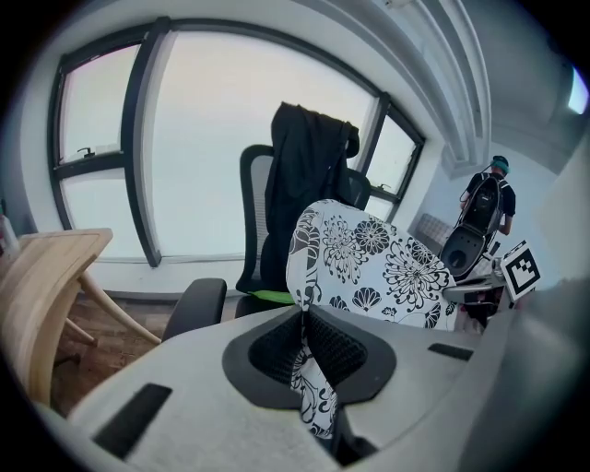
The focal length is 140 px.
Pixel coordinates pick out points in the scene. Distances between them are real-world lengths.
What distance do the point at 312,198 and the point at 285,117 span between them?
12.32 inches

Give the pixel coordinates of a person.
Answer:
[508,201]

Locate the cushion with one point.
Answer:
(374, 264)

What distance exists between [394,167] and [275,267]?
162.8 cm

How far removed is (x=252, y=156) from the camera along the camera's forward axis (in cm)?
41.1

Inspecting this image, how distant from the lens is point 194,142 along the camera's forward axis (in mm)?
608

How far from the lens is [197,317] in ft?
0.58

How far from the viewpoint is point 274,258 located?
499 millimetres

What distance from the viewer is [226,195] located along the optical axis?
34.15 inches

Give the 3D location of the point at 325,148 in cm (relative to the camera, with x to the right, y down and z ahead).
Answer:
(9.6, -33.2, 46.6)

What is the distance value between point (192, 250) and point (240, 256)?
0.41 metres

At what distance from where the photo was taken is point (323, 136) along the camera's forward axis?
0.46 meters

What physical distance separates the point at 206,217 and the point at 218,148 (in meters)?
0.47

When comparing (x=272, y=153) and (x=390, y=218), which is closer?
(x=272, y=153)

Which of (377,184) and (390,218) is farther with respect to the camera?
(390,218)

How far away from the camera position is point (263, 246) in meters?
0.48

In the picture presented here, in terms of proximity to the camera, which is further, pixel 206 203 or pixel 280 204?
pixel 206 203

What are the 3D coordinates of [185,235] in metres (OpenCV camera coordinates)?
(-0.871, -0.013, 0.886)

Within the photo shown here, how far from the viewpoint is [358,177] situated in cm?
54.9
